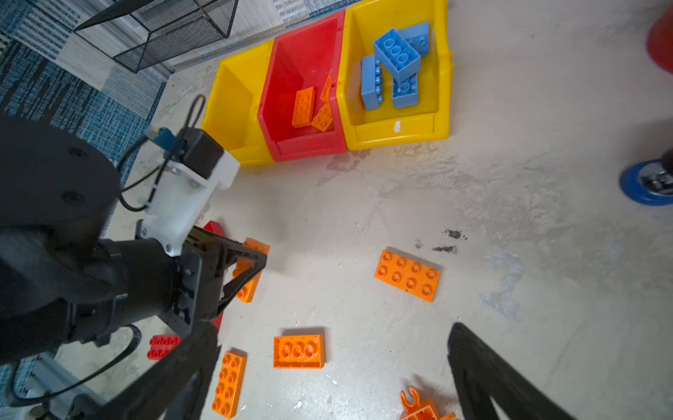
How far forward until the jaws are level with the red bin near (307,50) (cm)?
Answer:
38.0 centimeters
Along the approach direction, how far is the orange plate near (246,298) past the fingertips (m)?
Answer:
0.178 meters
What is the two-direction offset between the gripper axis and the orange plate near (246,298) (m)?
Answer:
0.116 meters to the left, 0.165 meters down
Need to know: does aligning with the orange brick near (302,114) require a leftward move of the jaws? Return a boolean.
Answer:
true
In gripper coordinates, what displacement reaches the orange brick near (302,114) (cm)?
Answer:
4.4 centimeters to the left, 3.9 centimeters up, 34.9 centimeters forward
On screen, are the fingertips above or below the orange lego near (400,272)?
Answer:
below
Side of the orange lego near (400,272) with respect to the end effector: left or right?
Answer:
right
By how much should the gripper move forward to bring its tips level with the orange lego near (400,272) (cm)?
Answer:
13.9 centimeters
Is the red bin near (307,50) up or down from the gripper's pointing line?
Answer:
up
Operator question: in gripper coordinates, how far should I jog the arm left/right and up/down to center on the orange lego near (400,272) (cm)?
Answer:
7.7 centimeters to the right, 8.9 centimeters down
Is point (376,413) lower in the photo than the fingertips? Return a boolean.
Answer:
true
